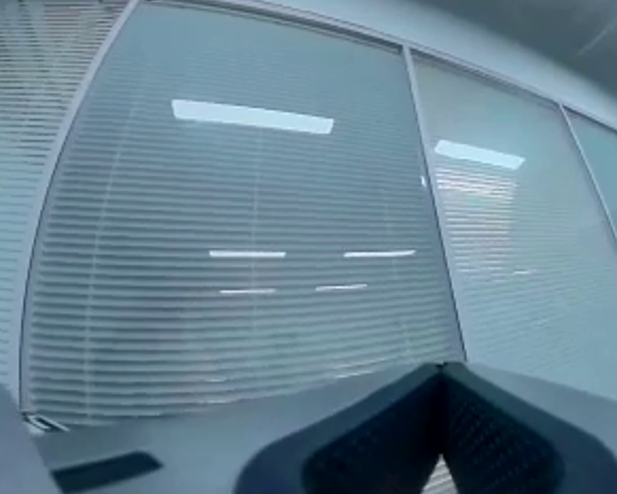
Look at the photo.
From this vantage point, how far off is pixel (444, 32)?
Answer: About 141.0cm.
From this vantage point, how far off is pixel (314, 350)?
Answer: About 79.3cm.
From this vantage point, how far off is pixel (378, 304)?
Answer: About 85.3cm.
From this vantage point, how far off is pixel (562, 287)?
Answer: About 95.5cm.
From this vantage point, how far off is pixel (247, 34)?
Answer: About 112.4cm.
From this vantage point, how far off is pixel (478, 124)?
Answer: About 118.7cm.
